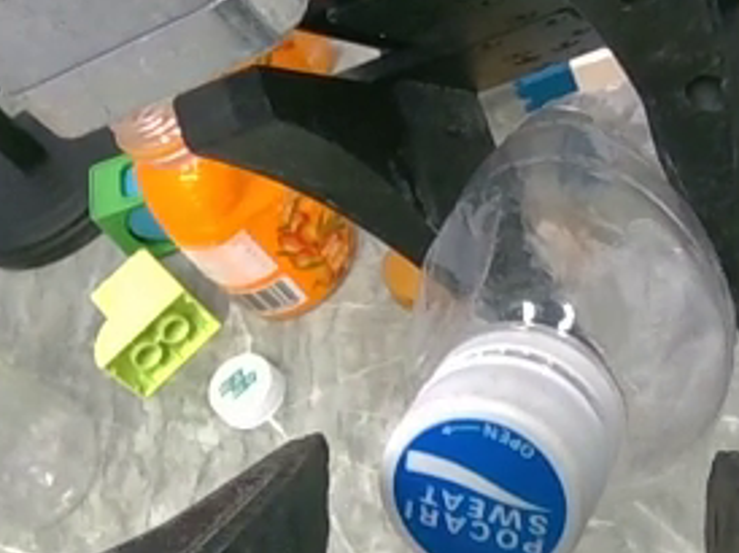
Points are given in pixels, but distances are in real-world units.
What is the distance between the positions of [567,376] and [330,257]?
32.1 cm

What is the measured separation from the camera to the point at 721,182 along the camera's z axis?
0.201 metres

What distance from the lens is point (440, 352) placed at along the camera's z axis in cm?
17.6

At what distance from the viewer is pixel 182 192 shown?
42.3 cm

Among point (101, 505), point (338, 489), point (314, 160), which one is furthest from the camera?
point (101, 505)

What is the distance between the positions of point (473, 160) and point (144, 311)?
264 millimetres

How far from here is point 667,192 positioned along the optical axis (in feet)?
0.644

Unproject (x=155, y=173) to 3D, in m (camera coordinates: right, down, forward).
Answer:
(-0.079, -0.038, 0.423)

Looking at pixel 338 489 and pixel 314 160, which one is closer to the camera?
pixel 314 160

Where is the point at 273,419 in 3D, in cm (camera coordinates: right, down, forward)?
(-3.9, 6.0, 45.1)

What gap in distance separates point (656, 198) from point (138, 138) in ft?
0.873

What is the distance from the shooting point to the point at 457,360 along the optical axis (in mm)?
155

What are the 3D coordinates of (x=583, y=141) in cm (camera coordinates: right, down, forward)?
(4.2, -2.6, 20.5)

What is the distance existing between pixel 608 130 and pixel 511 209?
0.036 m

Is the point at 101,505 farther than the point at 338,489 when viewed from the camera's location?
Yes

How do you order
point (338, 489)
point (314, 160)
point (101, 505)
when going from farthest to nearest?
point (101, 505) > point (338, 489) > point (314, 160)

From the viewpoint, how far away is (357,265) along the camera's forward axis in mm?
478

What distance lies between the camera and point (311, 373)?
0.457 metres

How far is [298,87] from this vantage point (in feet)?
0.647

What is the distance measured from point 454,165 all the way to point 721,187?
0.059 meters

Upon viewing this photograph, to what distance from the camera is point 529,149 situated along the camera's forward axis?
0.672 ft

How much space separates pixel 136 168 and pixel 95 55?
0.973 feet
